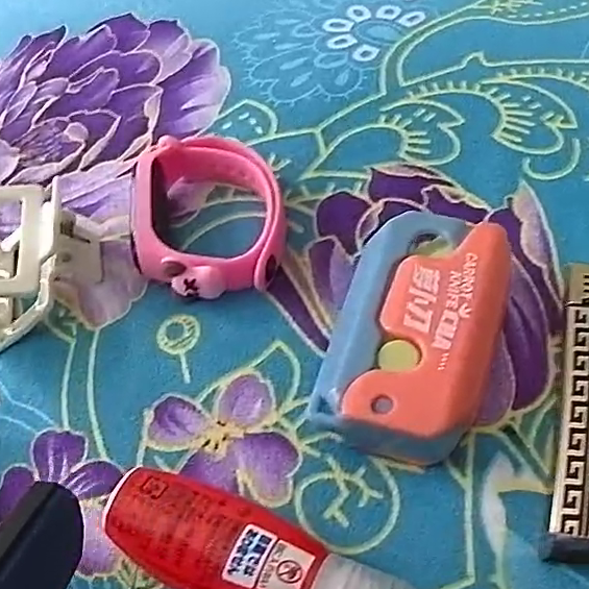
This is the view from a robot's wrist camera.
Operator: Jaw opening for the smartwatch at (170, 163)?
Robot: 0.048 m
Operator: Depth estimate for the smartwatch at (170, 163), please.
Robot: 0.216 m
